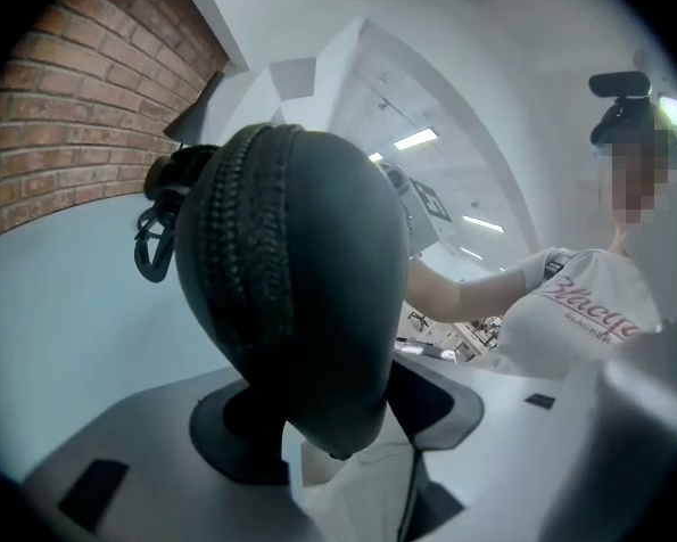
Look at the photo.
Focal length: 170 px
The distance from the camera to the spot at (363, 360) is 7 cm.
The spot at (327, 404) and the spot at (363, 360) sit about 3 cm from each other.
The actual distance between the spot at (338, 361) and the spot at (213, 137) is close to 96 cm.
